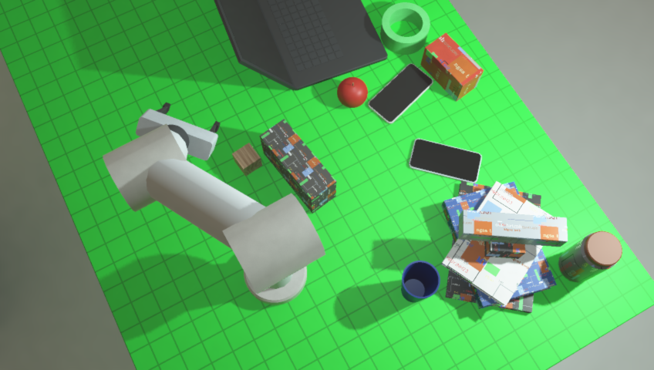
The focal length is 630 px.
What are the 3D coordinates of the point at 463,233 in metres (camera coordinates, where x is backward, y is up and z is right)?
(-1.151, -0.089, 0.249)

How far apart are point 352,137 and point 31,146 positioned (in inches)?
51.58

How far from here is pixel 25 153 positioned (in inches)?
84.15

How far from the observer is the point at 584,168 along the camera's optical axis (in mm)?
2121

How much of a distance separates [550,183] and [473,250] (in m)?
0.258

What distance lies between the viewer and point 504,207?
1.258m

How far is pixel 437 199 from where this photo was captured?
133.0cm

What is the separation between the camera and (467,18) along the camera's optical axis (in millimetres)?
2325

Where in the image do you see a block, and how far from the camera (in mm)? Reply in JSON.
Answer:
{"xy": [247, 159], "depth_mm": 1315}

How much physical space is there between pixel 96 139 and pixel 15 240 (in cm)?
87.0

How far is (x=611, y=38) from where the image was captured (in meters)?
2.295

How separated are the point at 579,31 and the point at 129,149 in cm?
191.4

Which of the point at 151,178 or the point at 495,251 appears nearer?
the point at 151,178

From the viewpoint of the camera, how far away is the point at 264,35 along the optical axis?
1.403 meters

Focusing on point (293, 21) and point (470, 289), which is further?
point (293, 21)

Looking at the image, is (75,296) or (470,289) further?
(75,296)

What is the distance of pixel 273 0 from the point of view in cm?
148.6

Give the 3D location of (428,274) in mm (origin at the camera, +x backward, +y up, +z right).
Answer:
(-1209, -170, 194)
